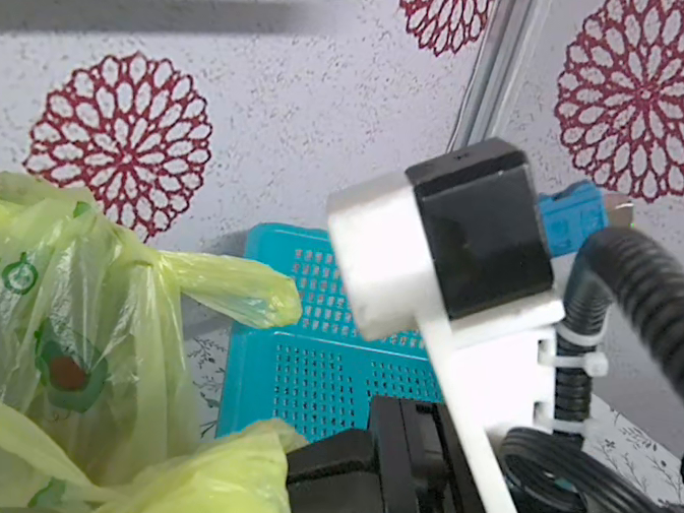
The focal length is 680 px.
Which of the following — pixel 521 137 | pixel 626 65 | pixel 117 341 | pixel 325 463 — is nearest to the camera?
pixel 325 463

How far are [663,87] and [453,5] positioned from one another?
234mm

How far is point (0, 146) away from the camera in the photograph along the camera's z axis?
0.49 meters

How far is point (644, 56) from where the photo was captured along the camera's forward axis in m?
0.72

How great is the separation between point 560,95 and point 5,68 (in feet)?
1.85

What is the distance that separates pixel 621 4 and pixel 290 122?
36.0cm

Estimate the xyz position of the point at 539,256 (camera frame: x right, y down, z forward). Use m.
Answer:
(0.042, 0.001, 0.145)

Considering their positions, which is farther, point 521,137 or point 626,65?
point 521,137

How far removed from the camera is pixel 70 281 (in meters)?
0.34

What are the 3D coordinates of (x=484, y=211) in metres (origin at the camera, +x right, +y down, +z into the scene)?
(0.030, -0.008, 0.144)

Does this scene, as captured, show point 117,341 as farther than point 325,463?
Yes

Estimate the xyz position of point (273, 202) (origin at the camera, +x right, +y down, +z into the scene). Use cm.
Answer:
(-7.2, -4.8, 71.9)

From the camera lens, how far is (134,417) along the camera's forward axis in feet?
1.11

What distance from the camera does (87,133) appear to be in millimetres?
538

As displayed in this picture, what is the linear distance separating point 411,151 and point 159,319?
0.54 m

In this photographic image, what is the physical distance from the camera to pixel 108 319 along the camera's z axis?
1.131 feet

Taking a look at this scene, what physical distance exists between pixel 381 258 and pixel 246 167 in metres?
0.53

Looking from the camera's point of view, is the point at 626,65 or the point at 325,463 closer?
the point at 325,463

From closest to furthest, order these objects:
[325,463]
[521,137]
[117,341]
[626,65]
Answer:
1. [325,463]
2. [117,341]
3. [626,65]
4. [521,137]

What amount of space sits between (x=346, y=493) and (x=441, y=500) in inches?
0.97

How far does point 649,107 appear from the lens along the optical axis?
72.1 cm

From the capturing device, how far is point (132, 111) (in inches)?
21.84

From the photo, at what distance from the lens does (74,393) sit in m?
0.34
